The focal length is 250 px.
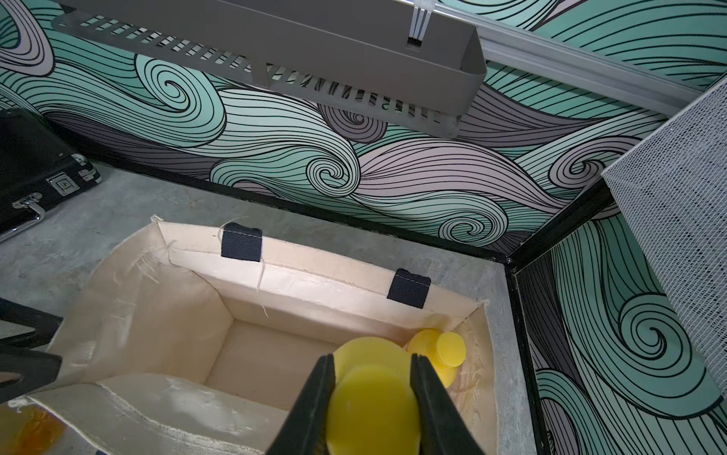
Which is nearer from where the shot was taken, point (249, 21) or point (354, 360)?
point (354, 360)

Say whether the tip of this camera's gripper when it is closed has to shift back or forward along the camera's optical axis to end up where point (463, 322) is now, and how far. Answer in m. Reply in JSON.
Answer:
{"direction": "forward", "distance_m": 0.163}

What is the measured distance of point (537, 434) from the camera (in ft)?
1.455

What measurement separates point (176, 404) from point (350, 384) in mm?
206

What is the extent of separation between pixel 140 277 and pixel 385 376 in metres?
0.284

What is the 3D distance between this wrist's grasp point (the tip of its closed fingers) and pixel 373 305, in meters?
0.188

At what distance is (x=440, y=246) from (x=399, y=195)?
0.169m

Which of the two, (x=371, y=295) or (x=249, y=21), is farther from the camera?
(x=371, y=295)

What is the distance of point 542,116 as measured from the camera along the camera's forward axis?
1.262ft

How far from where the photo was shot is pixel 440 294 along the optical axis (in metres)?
0.259

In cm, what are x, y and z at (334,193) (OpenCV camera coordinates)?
(-8.2, -6.8, 58.3)

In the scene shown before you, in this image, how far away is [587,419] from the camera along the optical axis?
0.408m

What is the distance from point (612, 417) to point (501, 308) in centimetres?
21.3

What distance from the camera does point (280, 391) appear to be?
38.4 cm

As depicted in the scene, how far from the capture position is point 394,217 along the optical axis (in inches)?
24.01

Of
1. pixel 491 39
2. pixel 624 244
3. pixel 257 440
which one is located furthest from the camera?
pixel 624 244

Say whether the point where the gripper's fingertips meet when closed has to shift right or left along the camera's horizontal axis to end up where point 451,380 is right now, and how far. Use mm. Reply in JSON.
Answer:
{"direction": "right", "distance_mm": 74}

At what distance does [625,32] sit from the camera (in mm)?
292

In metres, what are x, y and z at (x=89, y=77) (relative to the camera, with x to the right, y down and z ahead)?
(-0.516, -0.253, 0.467)

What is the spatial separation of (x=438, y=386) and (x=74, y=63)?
733 millimetres

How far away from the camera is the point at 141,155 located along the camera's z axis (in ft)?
1.928

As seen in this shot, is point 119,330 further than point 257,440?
Yes

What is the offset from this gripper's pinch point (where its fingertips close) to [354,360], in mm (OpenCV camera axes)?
(-6, -8, -9)

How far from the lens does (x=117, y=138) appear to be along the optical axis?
56.2cm

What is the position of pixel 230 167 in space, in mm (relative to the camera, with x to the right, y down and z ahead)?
(-316, -121, 574)

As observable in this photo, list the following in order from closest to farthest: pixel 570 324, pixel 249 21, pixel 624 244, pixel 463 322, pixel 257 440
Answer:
pixel 257 440
pixel 249 21
pixel 463 322
pixel 624 244
pixel 570 324

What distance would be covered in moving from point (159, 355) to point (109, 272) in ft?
0.345
